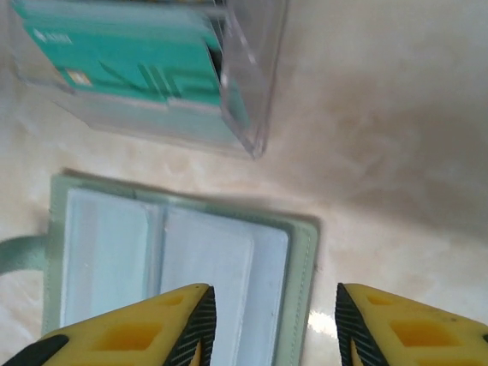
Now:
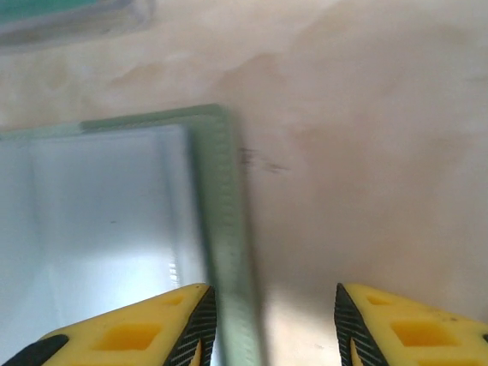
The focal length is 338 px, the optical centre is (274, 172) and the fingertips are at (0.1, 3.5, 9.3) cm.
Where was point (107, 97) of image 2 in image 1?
[213, 191]
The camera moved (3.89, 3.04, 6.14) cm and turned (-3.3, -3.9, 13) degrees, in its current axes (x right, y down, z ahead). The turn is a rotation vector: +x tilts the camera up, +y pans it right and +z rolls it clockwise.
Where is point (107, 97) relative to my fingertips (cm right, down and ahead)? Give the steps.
Match in image 1: (213, 191)
Lens distortion: small
Corrected for the turn = (213, 191) rotated by (3.3, 3.9, -13) degrees = (240, 182)
Parallax in x = 240 - 107 = 133 px
Pixels from centre = 240 - 274 = -34 px
Depth = (focal length × move right - pixels from centre × move ahead) / parallax = (338 × 3.89 - (-34) × 6.14) / 133 = (1314.82 - (-208.76)) / 133 = 1523.58 / 133 = 11.5 cm
Right of the camera = (x - centre x) × depth / focal length = (107 - 274) × 11.5 / 338 = -5.7 cm
Down from the camera = (y - centre y) × depth / focal length = (97 - 172) × 11.5 / 338 = -2.6 cm
Offset = (right, down, depth) - fingertips = (-5.7, -2.6, 11.5) - (0.1, 3.5, 9.3) = (-5.8, -6.1, 2.2) cm
Would closing now pinch that exact spot? no
